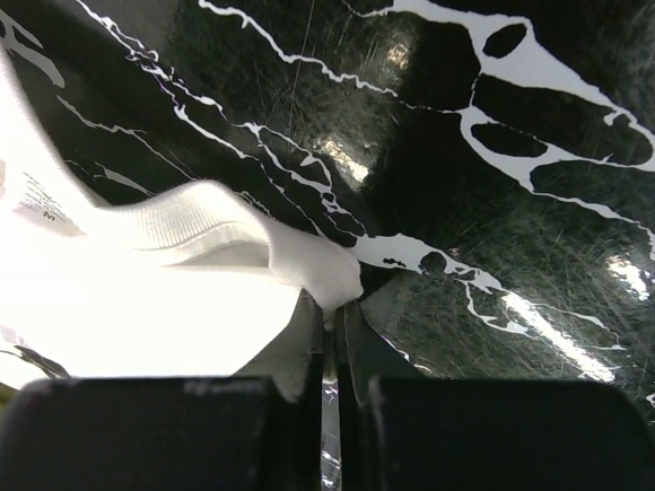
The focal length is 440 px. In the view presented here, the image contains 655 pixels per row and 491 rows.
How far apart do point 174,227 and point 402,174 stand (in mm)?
72

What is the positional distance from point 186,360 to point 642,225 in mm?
177

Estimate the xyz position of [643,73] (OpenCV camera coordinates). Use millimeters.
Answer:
(51, -28, 70)

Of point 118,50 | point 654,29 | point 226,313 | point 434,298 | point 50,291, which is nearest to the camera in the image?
point 654,29

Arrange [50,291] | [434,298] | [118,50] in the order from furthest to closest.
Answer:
[50,291] → [434,298] → [118,50]

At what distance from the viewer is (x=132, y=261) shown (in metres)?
0.159

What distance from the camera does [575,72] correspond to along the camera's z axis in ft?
0.240

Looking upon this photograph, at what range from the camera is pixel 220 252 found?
14.5 cm

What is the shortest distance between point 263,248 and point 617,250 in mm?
93

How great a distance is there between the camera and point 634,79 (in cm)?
7.1

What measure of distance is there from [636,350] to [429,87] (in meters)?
0.091

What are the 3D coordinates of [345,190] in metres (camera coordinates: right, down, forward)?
(0.005, -0.014, 0.114)

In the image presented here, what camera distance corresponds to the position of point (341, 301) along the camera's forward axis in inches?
5.02

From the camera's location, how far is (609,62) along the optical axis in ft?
0.230

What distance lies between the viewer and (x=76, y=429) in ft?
0.106

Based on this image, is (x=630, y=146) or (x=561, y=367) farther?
(x=561, y=367)

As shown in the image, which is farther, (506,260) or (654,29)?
(506,260)

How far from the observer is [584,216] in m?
0.092

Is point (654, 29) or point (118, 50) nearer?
point (654, 29)

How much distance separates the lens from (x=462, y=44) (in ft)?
0.253

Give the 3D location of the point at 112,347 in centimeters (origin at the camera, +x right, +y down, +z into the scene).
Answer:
(-10.5, 5.0, 21.8)

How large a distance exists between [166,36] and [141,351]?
0.155 meters
